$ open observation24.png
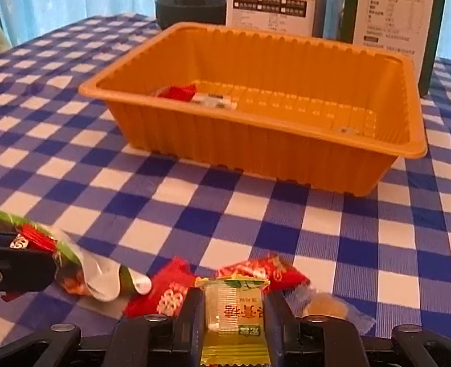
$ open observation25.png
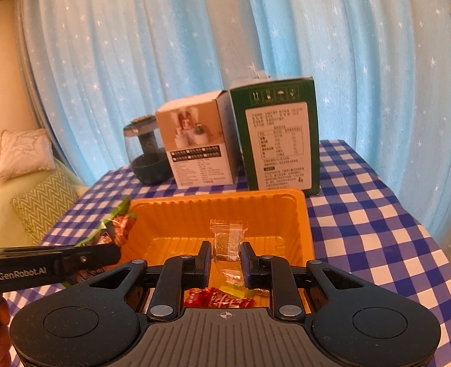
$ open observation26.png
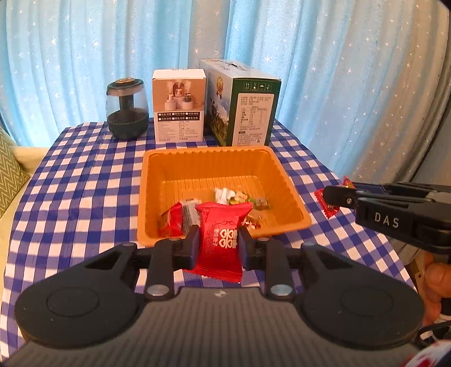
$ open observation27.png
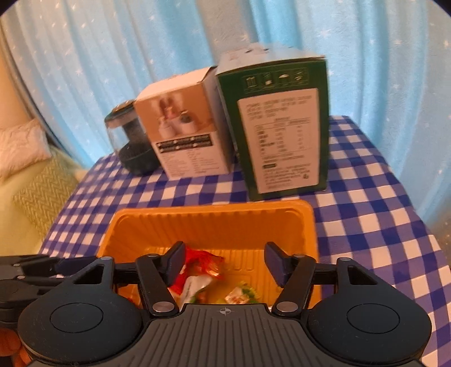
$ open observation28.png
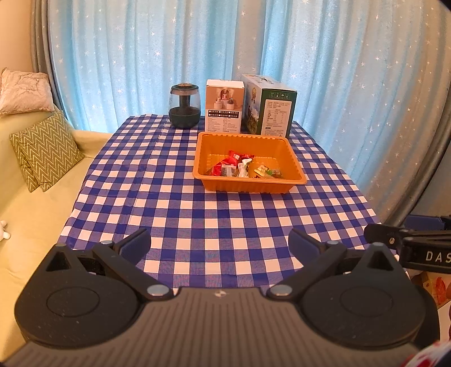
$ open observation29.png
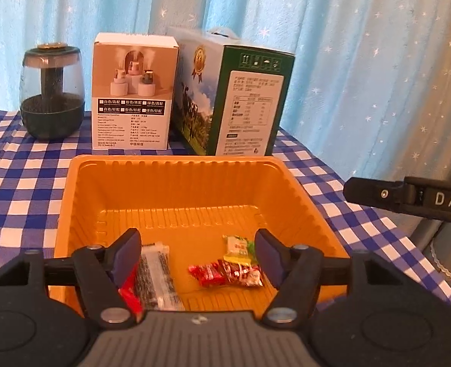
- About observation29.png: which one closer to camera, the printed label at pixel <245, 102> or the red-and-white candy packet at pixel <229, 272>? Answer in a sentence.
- Comparing how far the printed label at pixel <245, 102> and the red-and-white candy packet at pixel <229, 272> are from the camera, the nearer is the red-and-white candy packet.
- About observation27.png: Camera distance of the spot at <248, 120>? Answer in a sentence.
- From the lens, the spot at <248, 120> is about 23.9cm away.
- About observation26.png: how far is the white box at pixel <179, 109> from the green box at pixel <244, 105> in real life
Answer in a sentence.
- Going straight from the green box at pixel <244, 105> to the white box at pixel <179, 109> covers 16.6cm.
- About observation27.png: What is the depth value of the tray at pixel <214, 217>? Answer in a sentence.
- The distance between the lens and the tray at pixel <214, 217> is 25.0cm.
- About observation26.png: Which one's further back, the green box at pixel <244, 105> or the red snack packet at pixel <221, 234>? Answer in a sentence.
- Comparing the red snack packet at pixel <221, 234> and the green box at pixel <244, 105>, the more distant object is the green box.
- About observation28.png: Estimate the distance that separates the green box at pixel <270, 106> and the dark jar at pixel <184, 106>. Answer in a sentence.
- Taking depth into account, the green box at pixel <270, 106> and the dark jar at pixel <184, 106> are 31.2cm apart.
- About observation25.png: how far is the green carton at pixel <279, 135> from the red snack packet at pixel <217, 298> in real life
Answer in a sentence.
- distance from the red snack packet at pixel <217, 298> to the green carton at pixel <279, 135> is roughly 24.4cm
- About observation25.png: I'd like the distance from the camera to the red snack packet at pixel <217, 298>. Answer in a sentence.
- Seen from the camera, the red snack packet at pixel <217, 298> lies at a depth of 22.7cm.
